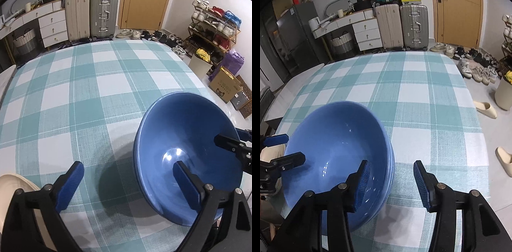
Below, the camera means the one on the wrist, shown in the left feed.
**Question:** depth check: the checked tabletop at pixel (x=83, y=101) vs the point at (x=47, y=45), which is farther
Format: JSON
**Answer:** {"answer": "point at (x=47, y=45)"}

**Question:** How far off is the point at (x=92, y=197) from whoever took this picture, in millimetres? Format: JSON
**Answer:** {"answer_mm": 161}

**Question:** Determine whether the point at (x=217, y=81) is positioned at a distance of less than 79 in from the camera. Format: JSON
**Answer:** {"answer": true}

